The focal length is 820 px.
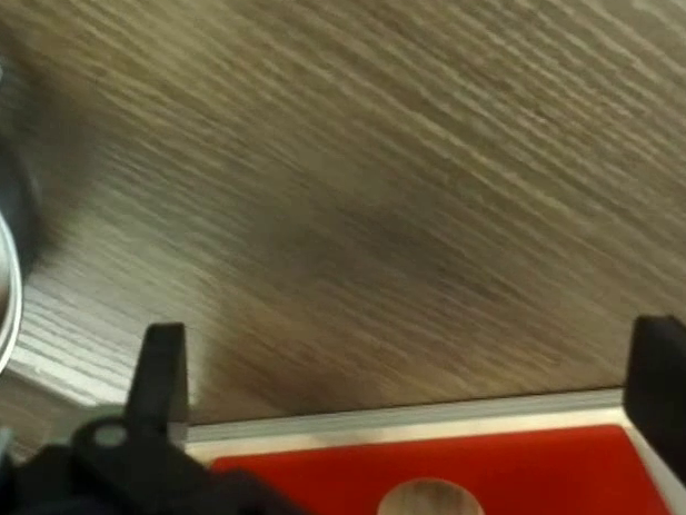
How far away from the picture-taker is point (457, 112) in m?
0.203

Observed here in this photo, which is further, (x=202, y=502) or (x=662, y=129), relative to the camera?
(x=662, y=129)

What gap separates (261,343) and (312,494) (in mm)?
52

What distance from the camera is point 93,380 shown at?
9.33 inches

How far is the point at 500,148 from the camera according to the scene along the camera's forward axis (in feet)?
0.682

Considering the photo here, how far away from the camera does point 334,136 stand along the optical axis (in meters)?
0.205

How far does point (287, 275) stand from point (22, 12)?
0.094 m

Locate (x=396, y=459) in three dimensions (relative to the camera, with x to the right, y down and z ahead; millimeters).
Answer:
(13, 52, 212)

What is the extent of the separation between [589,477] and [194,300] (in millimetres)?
111

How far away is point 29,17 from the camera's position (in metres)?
0.190

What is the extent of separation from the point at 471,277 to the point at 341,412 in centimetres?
5.8

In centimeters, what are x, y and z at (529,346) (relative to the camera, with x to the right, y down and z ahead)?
(5.2, 2.5, 23.5)

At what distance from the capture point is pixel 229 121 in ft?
0.665

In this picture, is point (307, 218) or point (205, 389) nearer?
point (307, 218)

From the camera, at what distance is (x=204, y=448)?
234 mm

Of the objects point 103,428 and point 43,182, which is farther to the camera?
point 43,182

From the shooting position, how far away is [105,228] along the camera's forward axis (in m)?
0.215

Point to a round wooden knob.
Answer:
(429, 504)
